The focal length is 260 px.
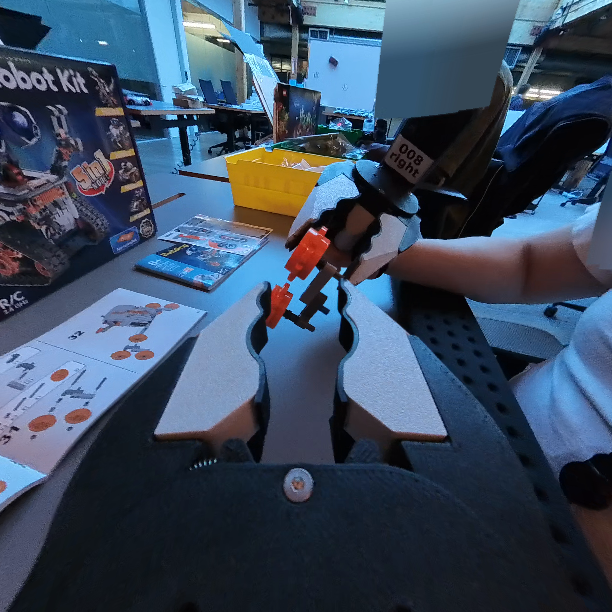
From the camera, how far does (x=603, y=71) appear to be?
4.69 meters

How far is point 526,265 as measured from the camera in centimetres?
33.4

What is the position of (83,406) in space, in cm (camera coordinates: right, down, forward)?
(-17.4, 7.9, 20.1)

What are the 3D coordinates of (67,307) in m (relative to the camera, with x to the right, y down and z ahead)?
(-0.273, 0.002, 0.294)

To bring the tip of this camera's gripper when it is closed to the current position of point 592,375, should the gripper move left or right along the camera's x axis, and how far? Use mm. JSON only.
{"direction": "right", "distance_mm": 262}

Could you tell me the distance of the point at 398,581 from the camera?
3.9 centimetres

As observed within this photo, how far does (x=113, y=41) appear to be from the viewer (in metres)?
4.01

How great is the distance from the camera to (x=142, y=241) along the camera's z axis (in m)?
0.43

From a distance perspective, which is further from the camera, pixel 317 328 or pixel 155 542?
pixel 317 328

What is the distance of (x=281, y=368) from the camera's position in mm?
258

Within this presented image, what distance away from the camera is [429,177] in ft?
3.18

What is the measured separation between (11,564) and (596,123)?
1338 mm

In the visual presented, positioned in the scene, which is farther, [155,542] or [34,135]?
[34,135]

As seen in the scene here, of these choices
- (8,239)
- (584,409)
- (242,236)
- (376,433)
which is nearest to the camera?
(376,433)

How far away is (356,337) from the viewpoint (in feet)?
0.30

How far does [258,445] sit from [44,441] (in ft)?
0.49

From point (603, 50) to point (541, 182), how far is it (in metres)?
7.19

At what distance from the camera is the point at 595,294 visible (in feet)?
1.02

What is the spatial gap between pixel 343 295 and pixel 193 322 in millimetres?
229

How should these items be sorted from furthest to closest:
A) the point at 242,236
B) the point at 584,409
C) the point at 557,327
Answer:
1. the point at 557,327
2. the point at 242,236
3. the point at 584,409

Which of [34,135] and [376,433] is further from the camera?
[34,135]

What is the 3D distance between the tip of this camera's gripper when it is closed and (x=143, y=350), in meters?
0.20

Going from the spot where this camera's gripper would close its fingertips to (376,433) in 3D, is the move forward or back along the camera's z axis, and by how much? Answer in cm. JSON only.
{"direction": "back", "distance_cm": 8.8}

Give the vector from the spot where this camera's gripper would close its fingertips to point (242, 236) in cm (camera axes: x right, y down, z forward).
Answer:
(-11.8, -11.5, 32.8)

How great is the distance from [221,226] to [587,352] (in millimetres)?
548

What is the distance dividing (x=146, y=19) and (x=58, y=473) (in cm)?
709.8

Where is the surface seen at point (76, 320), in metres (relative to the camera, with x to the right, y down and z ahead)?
(-0.248, 0.016, 0.278)
